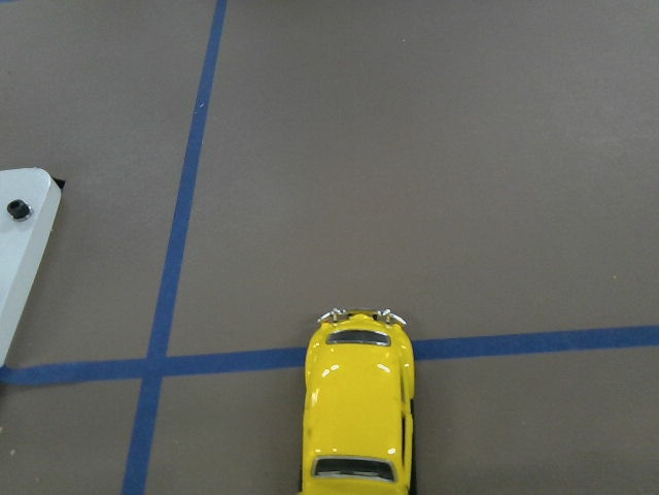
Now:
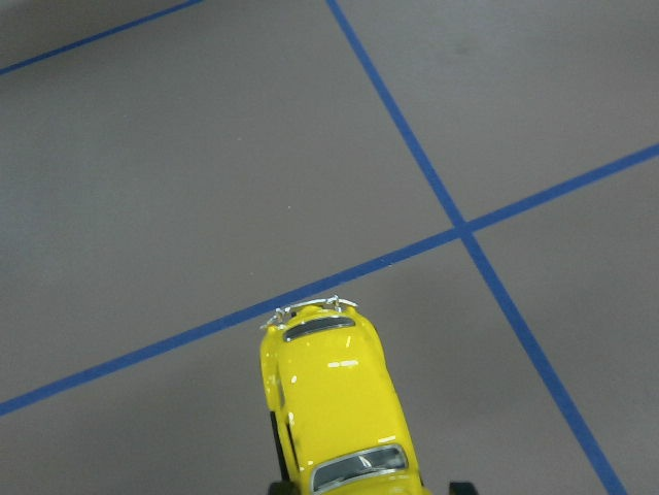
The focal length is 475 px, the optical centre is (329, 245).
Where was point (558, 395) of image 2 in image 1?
out of view
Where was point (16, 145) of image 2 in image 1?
[292, 47]
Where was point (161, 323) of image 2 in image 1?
[511, 366]
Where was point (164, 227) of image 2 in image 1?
[517, 208]
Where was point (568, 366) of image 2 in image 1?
out of view
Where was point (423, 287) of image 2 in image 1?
out of view
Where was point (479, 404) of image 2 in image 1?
out of view
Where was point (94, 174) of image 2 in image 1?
[401, 107]
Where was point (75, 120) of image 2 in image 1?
[378, 38]
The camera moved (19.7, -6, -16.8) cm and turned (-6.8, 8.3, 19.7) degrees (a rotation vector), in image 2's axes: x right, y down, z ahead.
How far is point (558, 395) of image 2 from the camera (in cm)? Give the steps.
Match in image 1: out of view, so can't triangulate
Depth by eye ≈ 32.4 cm
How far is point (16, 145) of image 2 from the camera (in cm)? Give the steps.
Match in image 1: (292, 47)
Lens distortion: small
Corrected for the turn = (292, 47) rotated by (6.8, -8.3, -19.7) degrees = (137, 9)
Parallax in y = 9 − 145 = -136 px
Pixels from centre = 9 − 245 = -236 px
Depth = (focal length × move down − pixels from centre × move ahead) ÷ parallax = (475 × (-6) − (-236) × (-16.8)) ÷ (-136) = (-2850 − 3964.8) ÷ (-136) = -6814.8 ÷ (-136) = 50.1 cm
